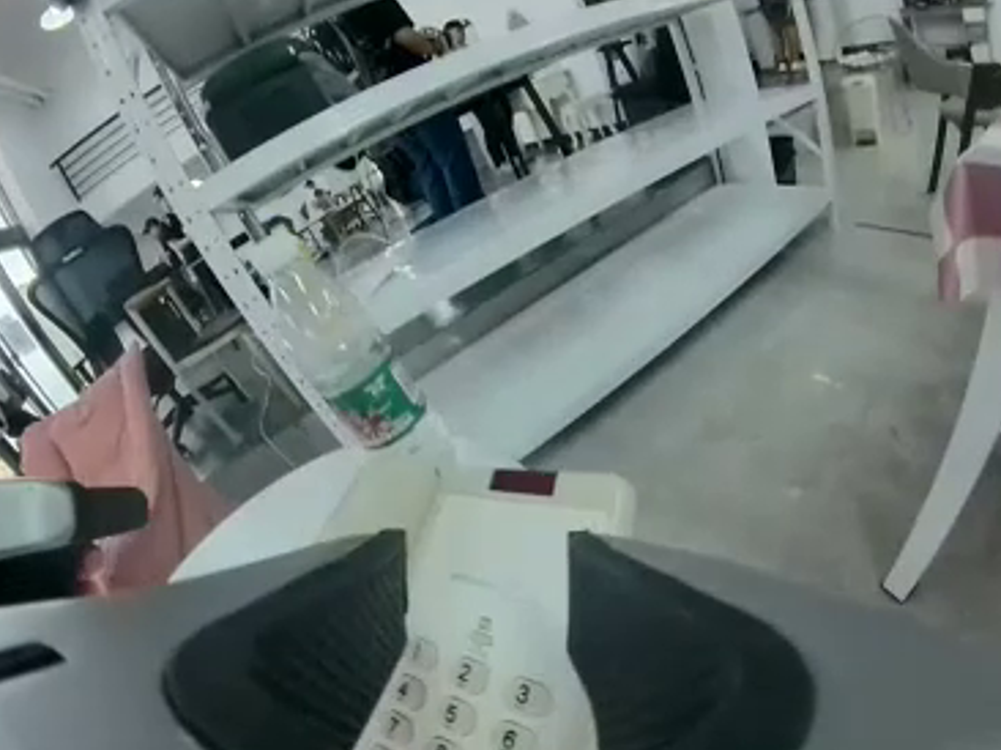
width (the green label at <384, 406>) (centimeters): 5
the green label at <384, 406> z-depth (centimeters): 29
